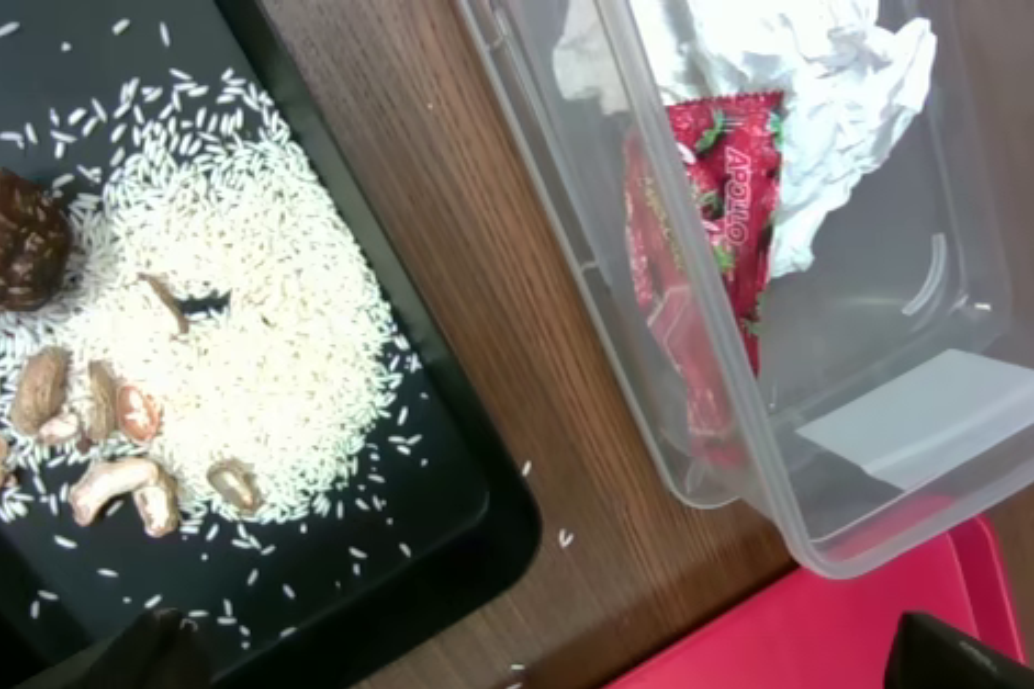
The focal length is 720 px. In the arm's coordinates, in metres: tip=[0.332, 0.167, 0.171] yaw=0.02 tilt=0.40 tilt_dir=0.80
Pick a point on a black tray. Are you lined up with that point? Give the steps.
Black tray: at (462, 512)
Spot straight below the gripper: (406, 403)
Error right in the picture ≈ 0.020 m
Error up in the picture ≈ -0.045 m
Picture right, in the arm's axes = (cos(yaw), sin(yaw)) = (cos(0.02), sin(0.02)) = (1.000, 0.020)
Picture up, in the arm's axes = (-sin(yaw), cos(yaw)) = (-0.020, 1.000)
Move = error right × picture right + error up × picture up = 0.020 × (1.000, 0.020) + (-0.045) × (-0.020, 1.000) = (0.021, -0.045) m
Target = tip + move = (0.332, 0.167) + (0.021, -0.045) = (0.353, 0.122) m
Distance to move = √(0.021² + (-0.045)²) = 0.050 m
Lined up (within 0.02 m)? 0.050 ≥ 0.02, so no
